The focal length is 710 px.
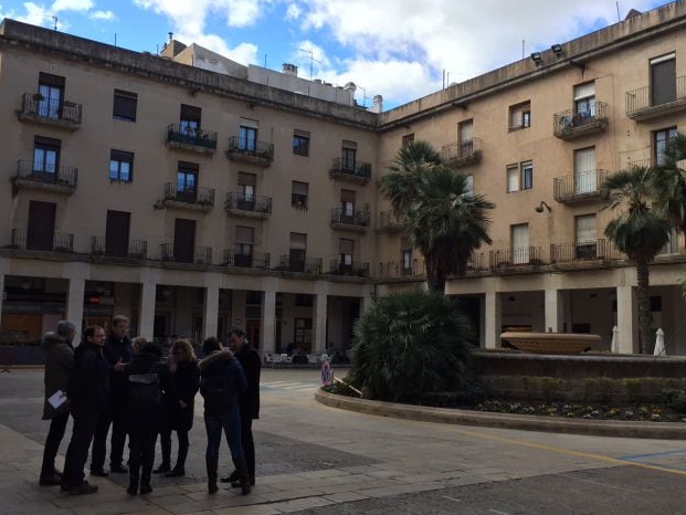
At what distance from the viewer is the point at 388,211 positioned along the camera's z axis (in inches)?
1776

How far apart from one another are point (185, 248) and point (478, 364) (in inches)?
999

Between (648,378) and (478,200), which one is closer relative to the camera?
(648,378)

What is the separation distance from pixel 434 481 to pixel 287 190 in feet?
115

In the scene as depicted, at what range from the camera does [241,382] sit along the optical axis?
7333 millimetres

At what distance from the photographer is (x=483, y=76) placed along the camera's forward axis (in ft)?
126

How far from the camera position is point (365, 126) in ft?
150

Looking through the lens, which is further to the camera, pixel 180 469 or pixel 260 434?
pixel 260 434

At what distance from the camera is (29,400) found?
55.0 feet

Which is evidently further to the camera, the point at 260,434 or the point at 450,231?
the point at 450,231

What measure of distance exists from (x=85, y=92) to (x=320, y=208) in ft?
49.0

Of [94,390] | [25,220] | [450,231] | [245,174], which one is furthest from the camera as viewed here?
[245,174]

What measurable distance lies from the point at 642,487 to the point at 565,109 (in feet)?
93.0

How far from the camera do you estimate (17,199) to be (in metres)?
33.5

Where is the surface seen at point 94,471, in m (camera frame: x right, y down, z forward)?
(-2.86, 2.46, 8.22)

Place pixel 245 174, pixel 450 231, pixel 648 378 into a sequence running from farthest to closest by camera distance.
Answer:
1. pixel 245 174
2. pixel 450 231
3. pixel 648 378

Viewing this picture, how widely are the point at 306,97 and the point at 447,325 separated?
29.9 m

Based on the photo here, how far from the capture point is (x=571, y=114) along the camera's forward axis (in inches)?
1316

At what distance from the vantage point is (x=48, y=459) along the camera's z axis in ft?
24.8

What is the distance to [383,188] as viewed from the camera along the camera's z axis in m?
30.0

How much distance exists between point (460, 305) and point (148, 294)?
23039 millimetres

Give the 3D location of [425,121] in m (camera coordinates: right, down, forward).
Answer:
(5.00, -8.23, 42.65)

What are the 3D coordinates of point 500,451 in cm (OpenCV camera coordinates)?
(239, 293, 1069)
